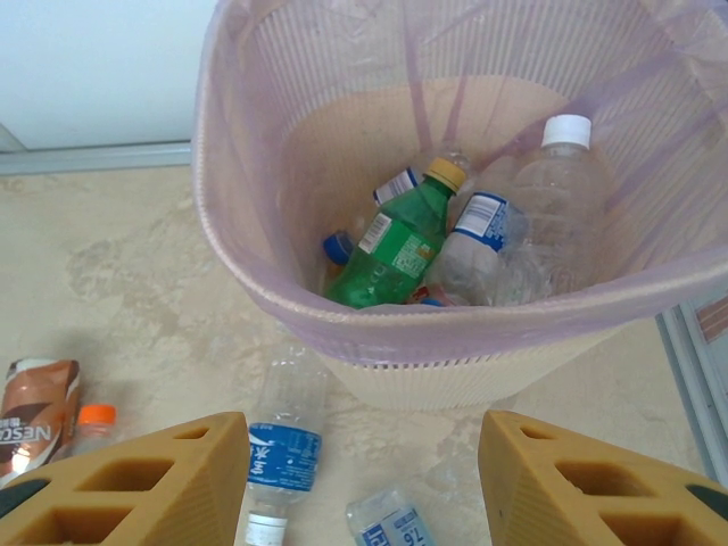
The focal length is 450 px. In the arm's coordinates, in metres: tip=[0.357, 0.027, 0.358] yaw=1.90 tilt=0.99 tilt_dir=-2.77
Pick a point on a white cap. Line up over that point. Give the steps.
White cap: pixel (567, 131)
Where the gripper would land: (391, 500)
Offset right in the image ≈ 0.129 m
Offset up in the image ≈ 0.216 m
Image right, in the arm's axes = (cos(yaw), sin(yaw)) = (cos(1.90), sin(1.90)) = (-0.323, 0.946)
Image up, in the arm's axes = (-sin(yaw), cos(yaw)) = (-0.946, -0.323)
Move = offset right · image right + offset up · image up = 0.129 · (-0.323, 0.946) + 0.216 · (-0.946, -0.323) = (-0.246, 0.052) m
Target = tip + move = (0.357, 0.027) + (-0.246, 0.052) = (0.111, 0.079) m
Length of the move = √((-0.246)² + 0.052²) = 0.251 m
Lined up to begin with (within 0.02 m)? 0.251 ≥ 0.02, so no
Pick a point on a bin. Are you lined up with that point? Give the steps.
Bin: pixel (239, 262)
Where the gripper would land: (391, 500)
Offset right in the image ≈ -0.051 m
Offset up in the image ≈ 0.070 m
Image right, in the arm's axes = (cos(yaw), sin(yaw)) = (cos(1.90), sin(1.90)) = (-0.323, 0.946)
Image up, in the arm's axes = (-sin(yaw), cos(yaw)) = (-0.946, -0.323)
Move = offset right · image right + offset up · image up = -0.051 · (-0.323, 0.946) + 0.070 · (-0.946, -0.323) = (-0.050, -0.071) m
Target = tip + move = (0.357, 0.027) + (-0.050, -0.071) = (0.307, -0.044) m
Length of the move = √((-0.050)² + (-0.071)²) = 0.087 m
Lined up (within 0.02 m)? 0.087 ≥ 0.02, so no
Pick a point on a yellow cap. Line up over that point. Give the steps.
Yellow cap: pixel (447, 173)
Where the gripper would land: (391, 500)
Offset right in the image ≈ 0.053 m
Offset up in the image ≈ 0.223 m
Image right, in the arm's axes = (cos(yaw), sin(yaw)) = (cos(1.90), sin(1.90)) = (-0.323, 0.946)
Image up, in the arm's axes = (-sin(yaw), cos(yaw)) = (-0.946, -0.323)
Move = offset right · image right + offset up · image up = 0.053 · (-0.323, 0.946) + 0.223 · (-0.946, -0.323) = (-0.228, -0.022) m
Target = tip + move = (0.357, 0.027) + (-0.228, -0.022) = (0.129, 0.005) m
Length of the move = √((-0.228)² + (-0.022)²) = 0.229 m
Lined up to begin with (within 0.02 m)? 0.229 ≥ 0.02, so no
